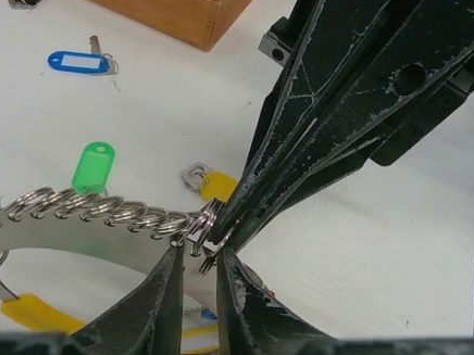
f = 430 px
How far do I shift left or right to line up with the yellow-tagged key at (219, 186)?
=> Right by 0.012 m
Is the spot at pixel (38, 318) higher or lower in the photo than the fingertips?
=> Lower
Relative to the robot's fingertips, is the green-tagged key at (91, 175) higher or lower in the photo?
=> Higher
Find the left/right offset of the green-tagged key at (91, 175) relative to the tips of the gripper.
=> Left by 0.072 m
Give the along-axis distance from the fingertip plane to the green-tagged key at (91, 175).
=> 0.114 m
